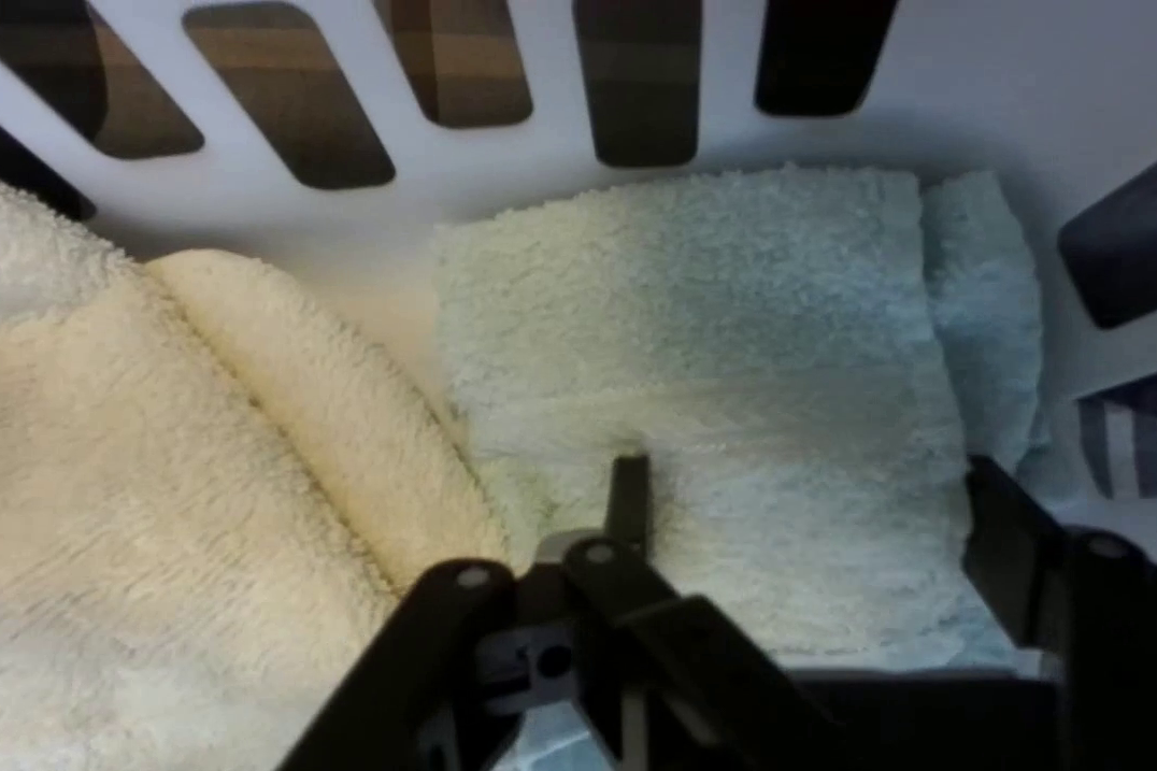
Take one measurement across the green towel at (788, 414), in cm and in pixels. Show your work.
Actual size: about 11.7 cm
Edges: (456, 405), (1033, 421)
Apparent size = sqrt((1033 - 456)^2 + (421 - 405)^2) = 577 px
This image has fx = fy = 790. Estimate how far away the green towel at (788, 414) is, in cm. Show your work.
Distance = focal length * actual size / apparent size = 790 * 11.7 / 577 = 16.0 cm
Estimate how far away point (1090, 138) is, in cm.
13.1
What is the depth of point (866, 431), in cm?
14.8
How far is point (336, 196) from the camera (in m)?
0.17
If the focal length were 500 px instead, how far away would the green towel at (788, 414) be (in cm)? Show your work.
Distance = focal length * actual size / apparent size = 500 * 11.7 / 577 = 10.1 cm
